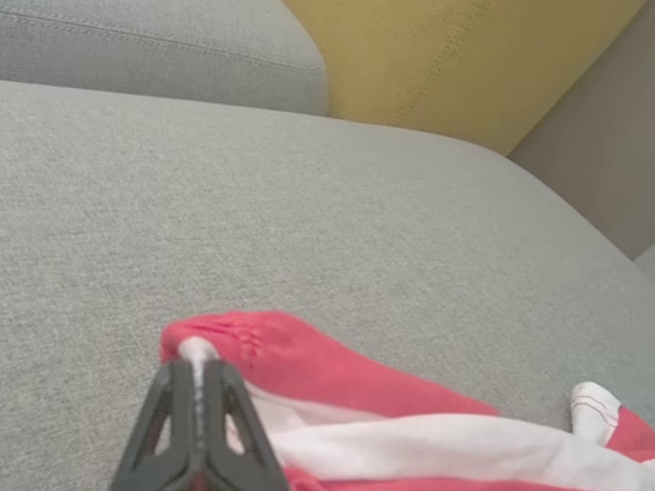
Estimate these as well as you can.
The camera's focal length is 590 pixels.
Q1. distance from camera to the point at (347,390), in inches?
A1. 5.6 inches.

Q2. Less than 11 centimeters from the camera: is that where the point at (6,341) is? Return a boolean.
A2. False

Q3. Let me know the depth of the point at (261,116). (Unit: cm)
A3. 44.1 centimeters.

